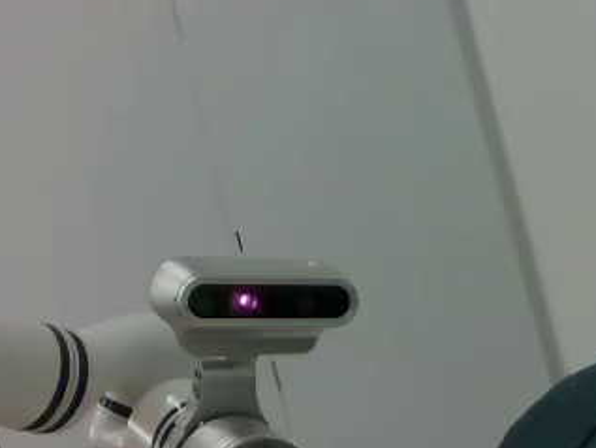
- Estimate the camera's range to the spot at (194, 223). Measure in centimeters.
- I'd say 157.1 centimeters.
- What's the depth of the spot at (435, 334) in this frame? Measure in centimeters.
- 154.3 centimeters from the camera.
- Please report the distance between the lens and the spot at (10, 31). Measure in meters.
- I'd say 1.594 meters.
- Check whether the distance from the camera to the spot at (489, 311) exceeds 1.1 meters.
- Yes.
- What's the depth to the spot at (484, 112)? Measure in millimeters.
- Roughly 1521 millimeters.
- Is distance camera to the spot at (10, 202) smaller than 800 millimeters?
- No.
